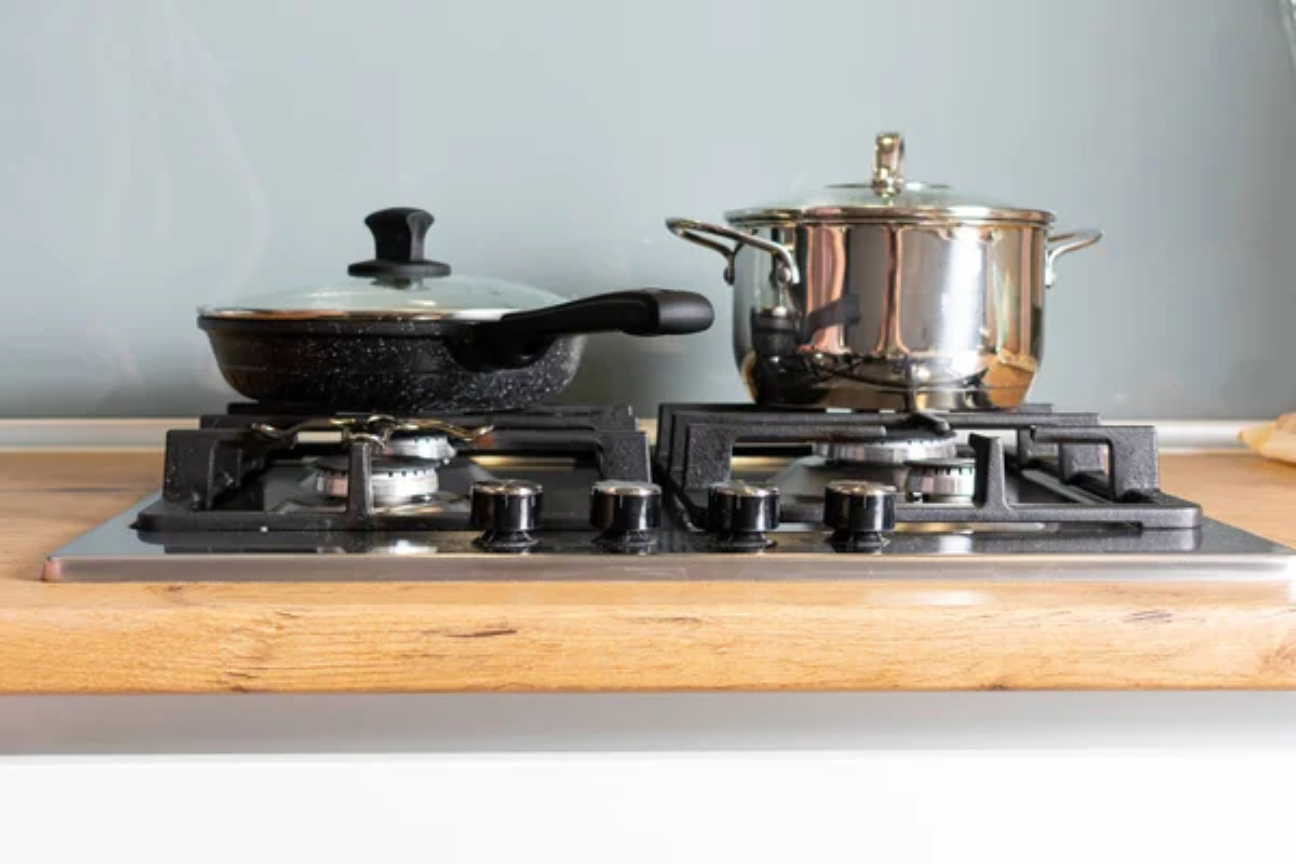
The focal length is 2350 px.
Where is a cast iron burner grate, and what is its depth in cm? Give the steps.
Position in the image: (1005, 478)
Endpoints: (659, 439), (1199, 508)
Size in pixels = √((1199 - 659)² + (508 - 439)²) = 544 px
Real size ≈ 29.4 cm
Distance from the camera = focal length × real size / size in pixels = 2350 × 29.4 / 544 = 127.0 cm
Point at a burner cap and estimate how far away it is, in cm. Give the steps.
Position in the image: (888, 450)
Endpoints: (815, 454), (955, 446)
Size in pixels = √((955 - 815)² + (454 - 446)²) = 140 px
Real size ≈ 7.9 cm
Distance from the camera = focal length × real size / size in pixels = 2350 × 7.9 / 140 = 132.6 cm
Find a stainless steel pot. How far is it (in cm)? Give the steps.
Position in the image: (886, 292)
Endpoints: (666, 223), (1042, 297)
Size in pixels = √((1042 - 666)² + (297 - 223)²) = 383 px
Real size ≈ 21.3 cm
Distance from the camera = focal length × real size / size in pixels = 2350 × 21.3 / 383 = 130.7 cm
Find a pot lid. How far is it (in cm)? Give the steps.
Position in the image: (394, 286)
Endpoints: (199, 312), (562, 299)
Size in pixels = √((562 - 199)² + (312 - 299)²) = 363 px
Real size ≈ 20.1 cm
Distance from the camera = focal length × real size / size in pixels = 2350 × 20.1 / 363 = 130.1 cm
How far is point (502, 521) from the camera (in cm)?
111.5
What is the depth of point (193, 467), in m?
1.215
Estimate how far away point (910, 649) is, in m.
1.038
